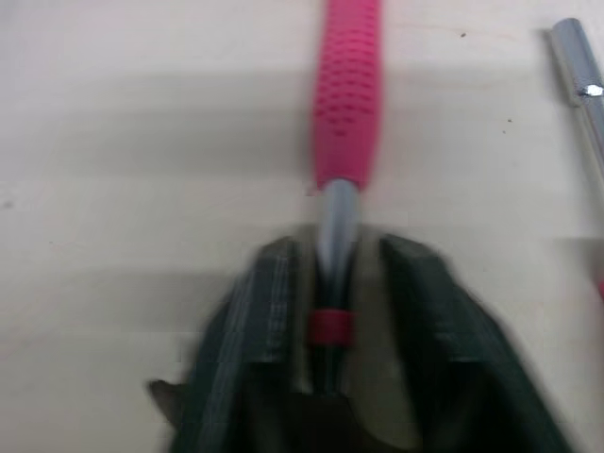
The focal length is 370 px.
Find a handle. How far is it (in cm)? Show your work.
Position in the image: (349, 80)
Edges: (315, 92), (379, 96)
Size in the image = sqrt((379 - 315)**2 + (96 - 92)**2) = 64 px
Physical size ~ 2.0 cm
Distance = focal length * physical size / size in the image = 370 * 2.0 / 64 = 11.6 cm
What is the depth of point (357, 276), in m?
0.101
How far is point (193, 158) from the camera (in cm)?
12.3
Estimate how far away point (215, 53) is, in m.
0.144
